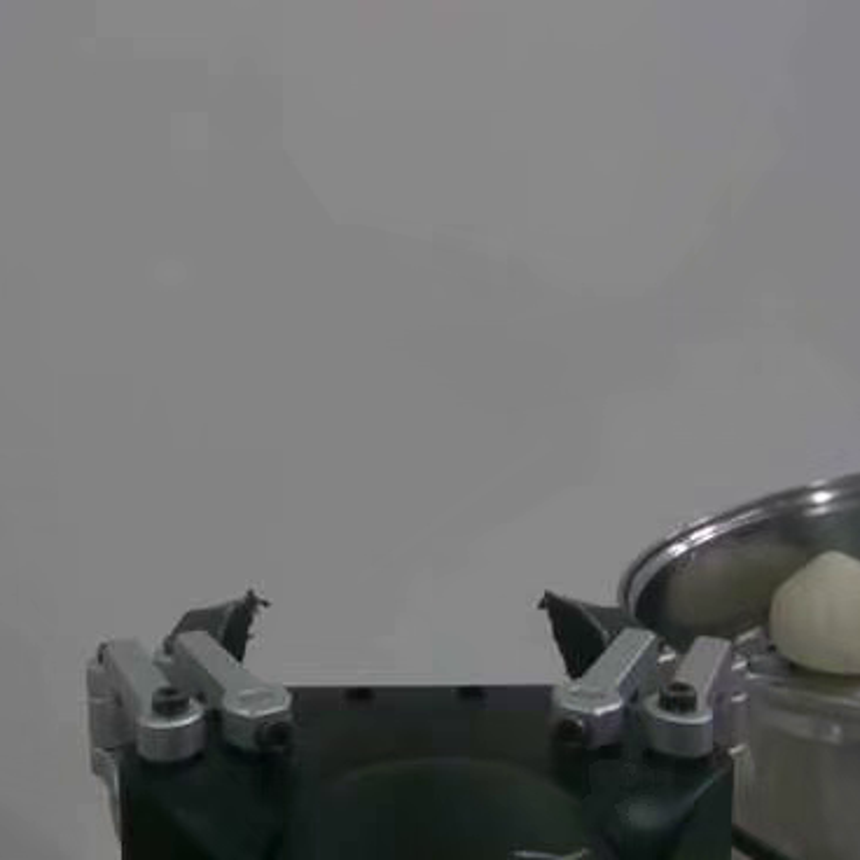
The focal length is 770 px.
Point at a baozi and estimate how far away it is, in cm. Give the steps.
Pixel: (851, 611)
Endpoints: (852, 557), (852, 676)
Size in pixels = 676 - 557 = 119 px
Real size: about 6.1 cm
Distance = focal length * real size / size in pixels = 770 * 6.1 / 119 = 39.5 cm
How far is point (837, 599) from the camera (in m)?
0.385
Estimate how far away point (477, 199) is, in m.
0.602
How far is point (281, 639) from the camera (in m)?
0.657
